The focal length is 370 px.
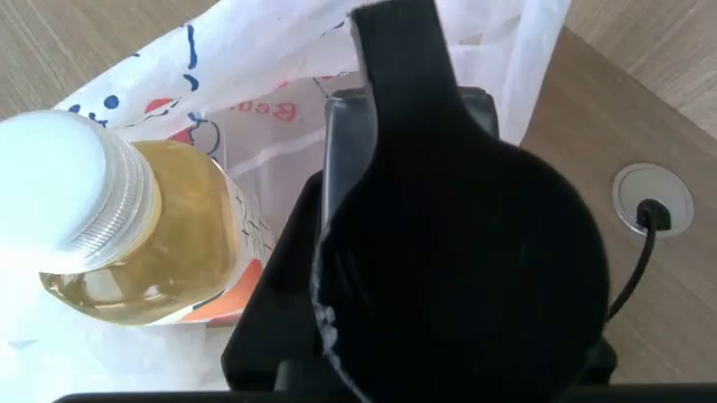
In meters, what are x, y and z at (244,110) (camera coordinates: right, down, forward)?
(-0.078, -0.063, 0.257)

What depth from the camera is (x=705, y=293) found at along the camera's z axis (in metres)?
0.24

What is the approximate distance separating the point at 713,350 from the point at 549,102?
0.20 m

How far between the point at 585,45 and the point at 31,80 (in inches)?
18.61

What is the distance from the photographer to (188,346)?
8.37 inches

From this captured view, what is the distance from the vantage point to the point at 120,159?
8.5 cm

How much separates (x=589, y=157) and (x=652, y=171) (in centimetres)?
4.6

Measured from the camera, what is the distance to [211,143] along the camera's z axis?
25.2cm

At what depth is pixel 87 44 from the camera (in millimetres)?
320

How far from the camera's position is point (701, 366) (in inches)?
8.90

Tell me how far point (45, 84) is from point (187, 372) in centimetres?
27.3

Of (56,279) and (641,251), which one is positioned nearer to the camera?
(56,279)

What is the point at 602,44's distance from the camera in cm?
29.3

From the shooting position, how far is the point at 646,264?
248 millimetres

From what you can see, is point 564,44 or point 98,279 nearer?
point 98,279

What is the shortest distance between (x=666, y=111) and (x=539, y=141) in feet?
0.35

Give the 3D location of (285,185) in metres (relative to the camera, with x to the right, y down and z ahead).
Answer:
(-0.049, -0.010, 0.252)

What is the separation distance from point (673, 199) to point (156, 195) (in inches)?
13.04

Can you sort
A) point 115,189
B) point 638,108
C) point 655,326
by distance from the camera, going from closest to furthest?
point 115,189 → point 655,326 → point 638,108

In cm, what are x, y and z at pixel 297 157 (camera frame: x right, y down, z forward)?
(-4.1, -3.0, 25.8)

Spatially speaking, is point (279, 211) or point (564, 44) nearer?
point (279, 211)

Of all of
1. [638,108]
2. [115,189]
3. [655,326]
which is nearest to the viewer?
[115,189]

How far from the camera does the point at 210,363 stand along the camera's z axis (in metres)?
0.21
